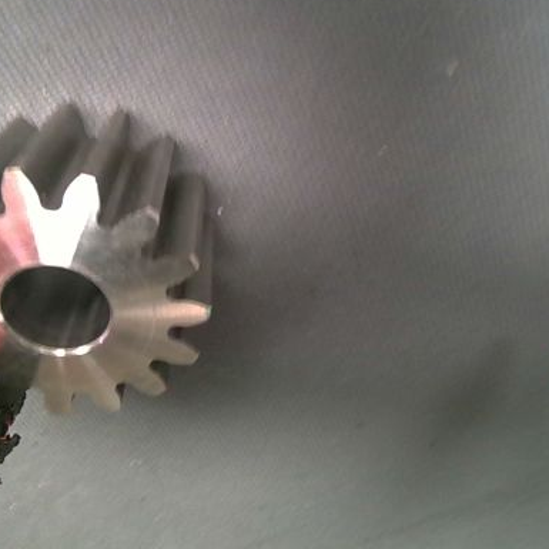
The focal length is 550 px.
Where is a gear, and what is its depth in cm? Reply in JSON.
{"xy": [93, 274], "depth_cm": 7.0}
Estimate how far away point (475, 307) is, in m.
0.11
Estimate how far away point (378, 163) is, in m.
0.09
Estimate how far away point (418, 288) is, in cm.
10.7
